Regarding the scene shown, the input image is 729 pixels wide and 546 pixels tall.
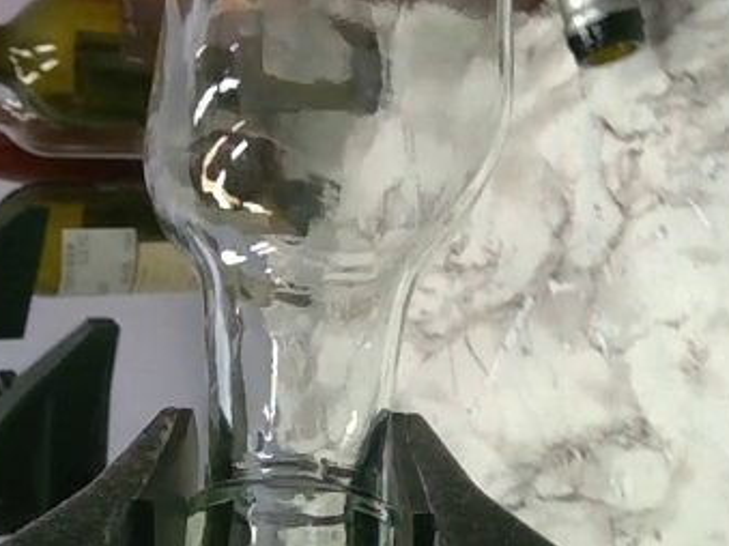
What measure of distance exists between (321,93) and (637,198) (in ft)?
0.922

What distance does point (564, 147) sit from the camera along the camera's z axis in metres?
0.427

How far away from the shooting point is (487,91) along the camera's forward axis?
0.465 feet

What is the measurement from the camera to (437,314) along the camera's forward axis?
52.4 centimetres

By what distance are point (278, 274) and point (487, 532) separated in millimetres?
56

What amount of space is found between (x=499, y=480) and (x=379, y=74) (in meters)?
0.373

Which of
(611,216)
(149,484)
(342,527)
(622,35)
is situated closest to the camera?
(149,484)

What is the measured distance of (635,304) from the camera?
15.37 inches

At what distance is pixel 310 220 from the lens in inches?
5.29

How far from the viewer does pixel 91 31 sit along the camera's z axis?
0.476m

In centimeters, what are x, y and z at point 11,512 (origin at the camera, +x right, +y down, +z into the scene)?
(-13.8, 9.4, 35.5)

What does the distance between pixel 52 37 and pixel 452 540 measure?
17.38 inches

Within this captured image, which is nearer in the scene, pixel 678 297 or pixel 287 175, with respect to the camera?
pixel 287 175

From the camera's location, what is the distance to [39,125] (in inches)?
22.11

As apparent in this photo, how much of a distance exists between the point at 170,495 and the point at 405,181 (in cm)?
5.5

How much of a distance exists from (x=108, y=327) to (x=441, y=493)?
272 millimetres

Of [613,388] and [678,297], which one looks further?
[613,388]

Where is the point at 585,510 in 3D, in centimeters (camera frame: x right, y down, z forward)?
(10.0, 10.8, 42.0)

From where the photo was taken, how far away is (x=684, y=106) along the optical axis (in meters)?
0.365

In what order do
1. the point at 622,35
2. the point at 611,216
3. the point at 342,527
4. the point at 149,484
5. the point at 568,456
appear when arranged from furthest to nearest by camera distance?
the point at 568,456 > the point at 611,216 > the point at 622,35 > the point at 342,527 > the point at 149,484

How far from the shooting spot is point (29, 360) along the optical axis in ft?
2.682

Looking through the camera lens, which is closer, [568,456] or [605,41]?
[605,41]

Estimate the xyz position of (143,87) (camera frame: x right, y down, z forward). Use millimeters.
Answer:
(-118, -98, 494)
